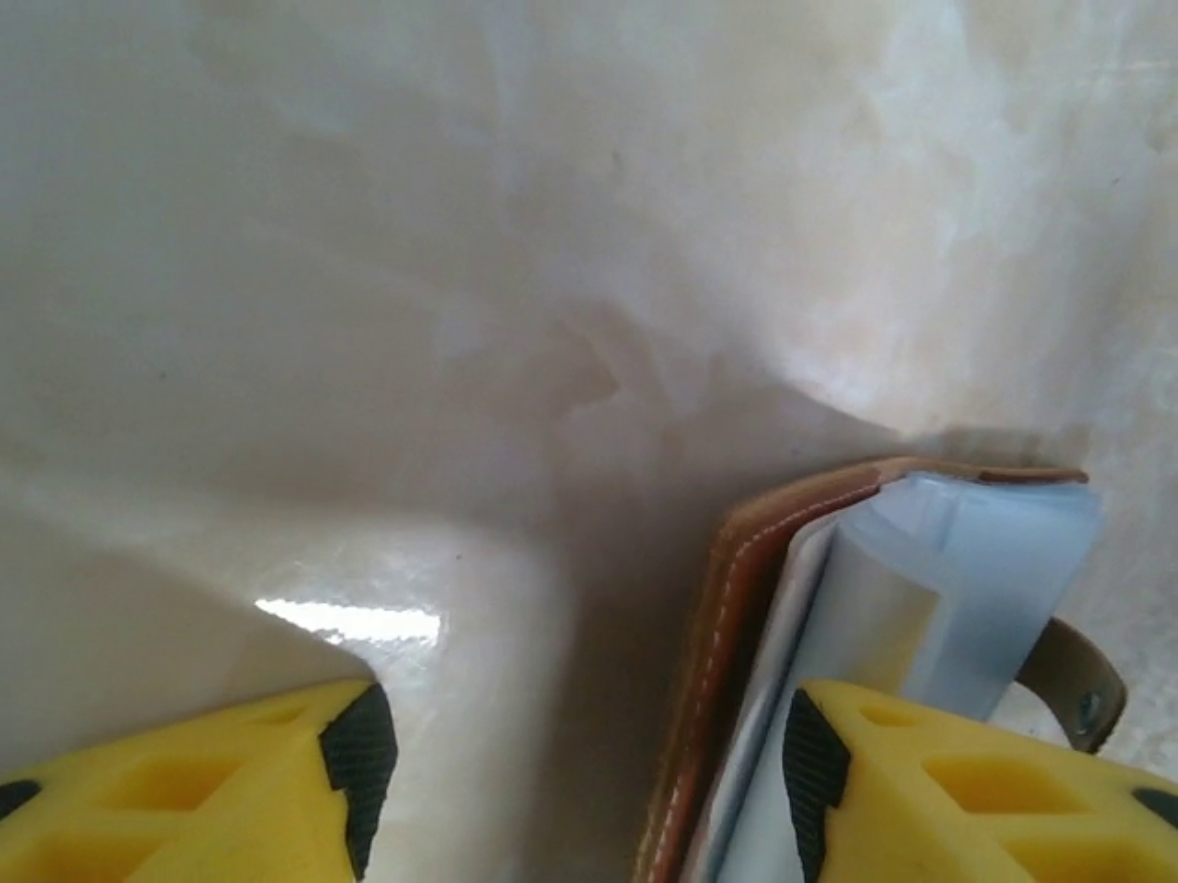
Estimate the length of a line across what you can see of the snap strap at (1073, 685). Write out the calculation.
True span ≈ 1.8 cm
Opposite edges: (1048, 707), (1106, 658)
Span in the image = √((1106 − 1048)² + (707 − 658)²) = 76 px
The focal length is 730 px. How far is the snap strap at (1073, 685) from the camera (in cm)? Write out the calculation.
Distance = focal length × true span ÷ span in the image = 730 × 1.8 ÷ 76 = 17.3 cm
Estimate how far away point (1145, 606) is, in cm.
27.7
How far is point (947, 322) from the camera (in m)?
0.131
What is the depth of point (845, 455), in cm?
12.9
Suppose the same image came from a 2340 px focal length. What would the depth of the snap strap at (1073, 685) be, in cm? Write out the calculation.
Distance = focal length × true span ÷ span in the image = 2340 × 1.8 ÷ 76 = 55.4 cm
